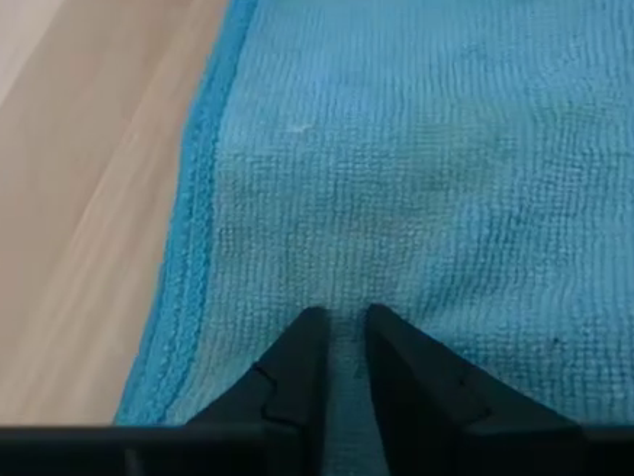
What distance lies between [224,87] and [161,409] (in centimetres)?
8.1

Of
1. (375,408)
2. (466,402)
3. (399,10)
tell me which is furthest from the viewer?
(399,10)

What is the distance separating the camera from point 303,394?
0.214ft

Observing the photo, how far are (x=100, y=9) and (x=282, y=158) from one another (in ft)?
0.254

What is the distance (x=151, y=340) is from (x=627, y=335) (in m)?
0.099

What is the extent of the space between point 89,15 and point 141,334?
0.318 ft

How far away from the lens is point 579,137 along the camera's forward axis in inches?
4.24

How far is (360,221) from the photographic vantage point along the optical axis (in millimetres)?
109

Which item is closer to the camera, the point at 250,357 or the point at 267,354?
the point at 267,354

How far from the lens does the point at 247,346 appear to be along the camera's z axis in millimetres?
104

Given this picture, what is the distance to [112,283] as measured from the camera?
0.112 metres

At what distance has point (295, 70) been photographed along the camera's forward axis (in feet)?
0.406

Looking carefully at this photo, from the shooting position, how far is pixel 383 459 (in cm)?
9.3

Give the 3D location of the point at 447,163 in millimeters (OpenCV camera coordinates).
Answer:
(30, -17, 111)

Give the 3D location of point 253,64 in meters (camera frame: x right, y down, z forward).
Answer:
(-0.017, -0.046, 0.125)

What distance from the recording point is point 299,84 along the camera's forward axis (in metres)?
0.122

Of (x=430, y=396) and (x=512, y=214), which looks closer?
(x=430, y=396)

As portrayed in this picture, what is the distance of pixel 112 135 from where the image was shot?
0.407ft

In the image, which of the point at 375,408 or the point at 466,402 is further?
the point at 375,408

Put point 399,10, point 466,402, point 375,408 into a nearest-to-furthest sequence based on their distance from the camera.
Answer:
point 466,402 < point 375,408 < point 399,10

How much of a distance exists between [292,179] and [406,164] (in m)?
0.027

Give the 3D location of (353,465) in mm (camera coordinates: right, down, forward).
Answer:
(7, 46, 94)
